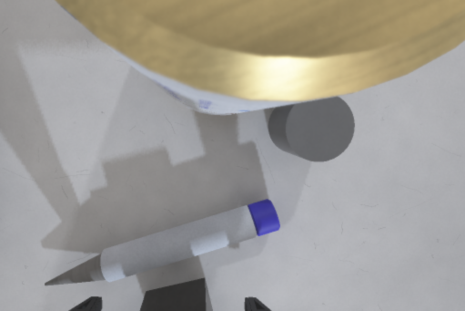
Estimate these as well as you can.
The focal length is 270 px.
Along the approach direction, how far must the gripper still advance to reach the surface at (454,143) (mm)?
14 mm.
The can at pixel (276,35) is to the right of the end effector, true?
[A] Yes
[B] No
A
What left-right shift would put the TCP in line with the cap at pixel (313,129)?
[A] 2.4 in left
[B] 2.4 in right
B
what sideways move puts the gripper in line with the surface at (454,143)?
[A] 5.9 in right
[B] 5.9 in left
A
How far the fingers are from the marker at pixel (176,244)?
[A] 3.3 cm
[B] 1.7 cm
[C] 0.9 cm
A
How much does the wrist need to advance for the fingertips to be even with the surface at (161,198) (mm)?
12 mm.
